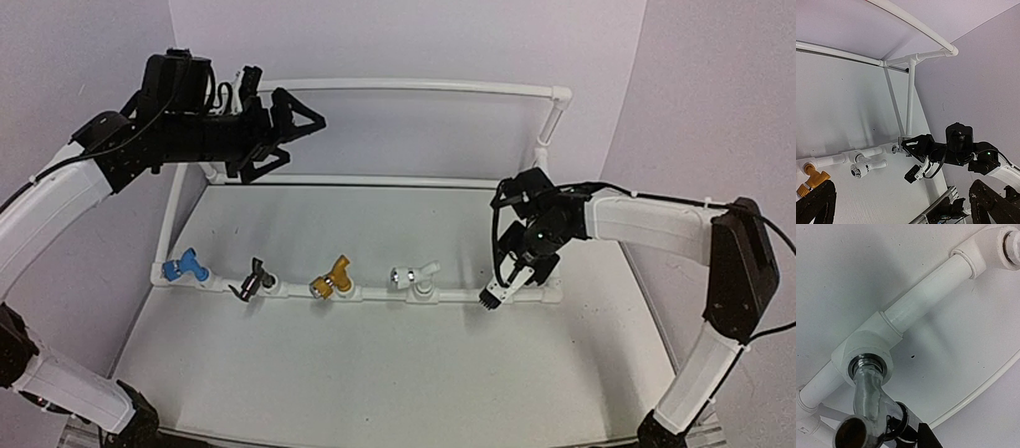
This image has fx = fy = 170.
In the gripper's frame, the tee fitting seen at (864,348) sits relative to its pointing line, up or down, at 3.3 cm up.
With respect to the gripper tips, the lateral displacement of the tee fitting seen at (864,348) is 2.2 cm left.
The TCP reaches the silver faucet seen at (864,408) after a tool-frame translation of 1.7 cm left, 2.2 cm up and 0.3 cm back.
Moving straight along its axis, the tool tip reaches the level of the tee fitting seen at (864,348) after 4.1 cm.
